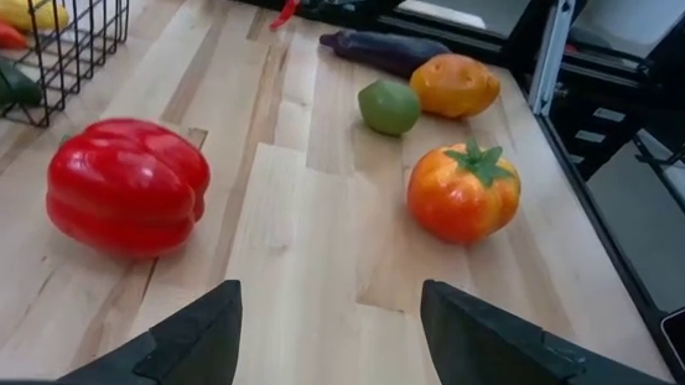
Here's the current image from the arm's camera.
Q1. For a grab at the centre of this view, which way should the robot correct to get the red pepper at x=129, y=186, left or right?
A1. left

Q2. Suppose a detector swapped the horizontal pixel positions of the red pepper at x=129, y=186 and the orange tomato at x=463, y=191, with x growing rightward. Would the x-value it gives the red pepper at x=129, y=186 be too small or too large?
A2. too large

